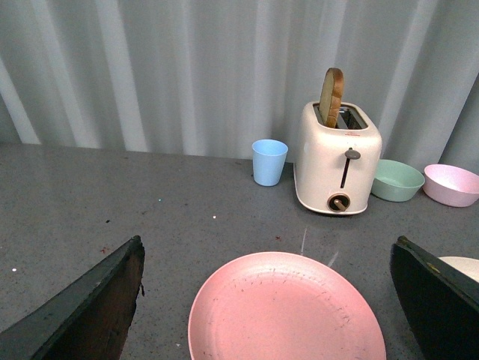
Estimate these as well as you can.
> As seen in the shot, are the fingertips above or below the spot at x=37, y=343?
In the shot, the fingertips are above the spot at x=37, y=343.
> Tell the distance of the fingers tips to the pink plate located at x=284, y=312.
I'd put it at 334 millimetres.
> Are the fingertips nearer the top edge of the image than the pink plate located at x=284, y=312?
Yes.
